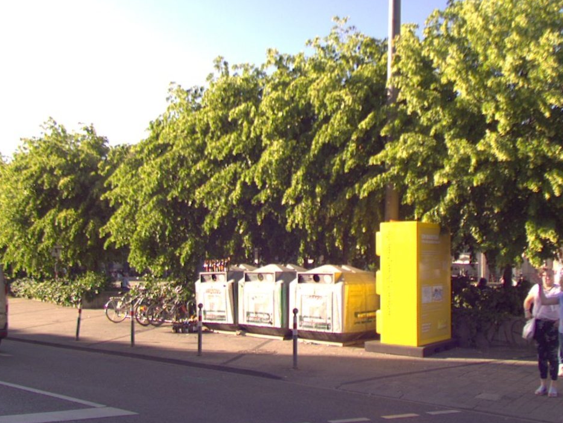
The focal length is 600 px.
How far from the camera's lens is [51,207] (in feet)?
85.1

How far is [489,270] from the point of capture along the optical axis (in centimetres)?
1239

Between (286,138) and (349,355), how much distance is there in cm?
552

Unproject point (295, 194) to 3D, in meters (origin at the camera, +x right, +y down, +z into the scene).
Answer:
(0.29, -0.34, 13.16)

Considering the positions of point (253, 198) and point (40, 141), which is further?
point (40, 141)

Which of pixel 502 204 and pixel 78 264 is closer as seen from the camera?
pixel 502 204

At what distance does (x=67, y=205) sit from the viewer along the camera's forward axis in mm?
24592

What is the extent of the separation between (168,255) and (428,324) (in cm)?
862

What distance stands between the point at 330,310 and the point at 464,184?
3.54 m

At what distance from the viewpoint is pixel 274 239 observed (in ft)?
54.8

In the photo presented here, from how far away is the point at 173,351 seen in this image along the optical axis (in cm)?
1187

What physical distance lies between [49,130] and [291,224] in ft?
61.3

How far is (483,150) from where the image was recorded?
10146 mm

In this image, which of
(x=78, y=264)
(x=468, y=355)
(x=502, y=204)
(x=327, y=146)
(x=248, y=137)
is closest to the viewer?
(x=502, y=204)

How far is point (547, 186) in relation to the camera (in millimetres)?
10792

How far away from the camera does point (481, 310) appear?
12541mm

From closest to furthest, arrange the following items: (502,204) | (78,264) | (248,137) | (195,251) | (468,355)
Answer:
(502,204), (468,355), (248,137), (195,251), (78,264)

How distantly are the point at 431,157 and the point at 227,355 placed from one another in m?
5.46

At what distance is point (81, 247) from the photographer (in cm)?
2411

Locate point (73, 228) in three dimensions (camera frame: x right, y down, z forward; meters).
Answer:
(-8.22, 0.65, 23.60)

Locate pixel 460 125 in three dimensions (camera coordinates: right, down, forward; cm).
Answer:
(346, -161, 1193)

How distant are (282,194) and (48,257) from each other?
642 inches

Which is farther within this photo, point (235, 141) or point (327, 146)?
point (235, 141)
